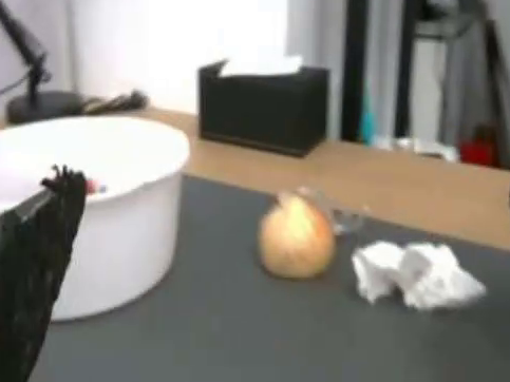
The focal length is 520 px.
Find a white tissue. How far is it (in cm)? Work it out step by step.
Position in the image: (428, 274)
Opposite edges: (356, 274), (475, 277)
Apparent size = sqrt((475 - 356)^2 + (277 - 274)^2) = 119 px
Real size ≈ 10.6 cm
Depth = focal length * real size / apparent size = 520 * 10.6 / 119 = 46.3 cm
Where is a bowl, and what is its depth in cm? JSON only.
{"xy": [132, 155], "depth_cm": 61.1}
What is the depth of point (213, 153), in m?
0.875
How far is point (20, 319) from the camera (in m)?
0.096
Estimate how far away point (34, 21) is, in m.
1.213
